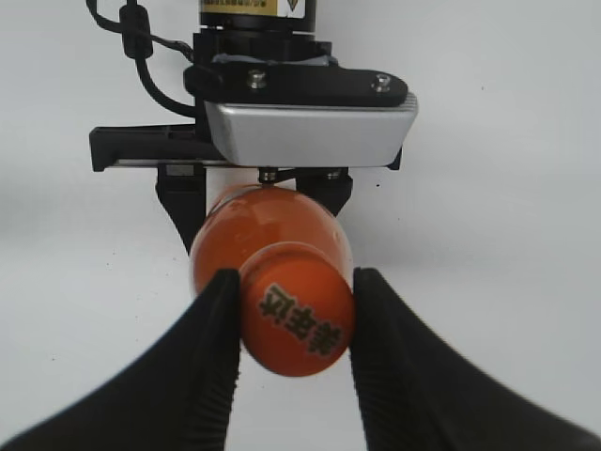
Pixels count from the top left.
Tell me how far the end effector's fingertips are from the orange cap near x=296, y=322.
0.5 inches
